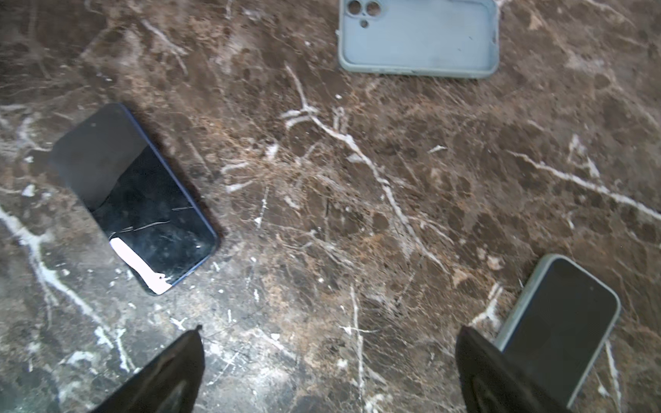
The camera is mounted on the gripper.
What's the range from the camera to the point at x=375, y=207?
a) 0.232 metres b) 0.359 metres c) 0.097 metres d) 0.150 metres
a)
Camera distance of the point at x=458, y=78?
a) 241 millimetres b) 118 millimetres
a)
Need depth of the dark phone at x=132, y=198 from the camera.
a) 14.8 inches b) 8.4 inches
b)
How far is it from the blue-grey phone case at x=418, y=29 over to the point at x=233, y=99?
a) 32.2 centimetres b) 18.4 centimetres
b)
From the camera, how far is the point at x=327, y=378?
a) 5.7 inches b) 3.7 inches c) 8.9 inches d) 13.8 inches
c)
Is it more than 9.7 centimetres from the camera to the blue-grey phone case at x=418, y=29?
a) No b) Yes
b)
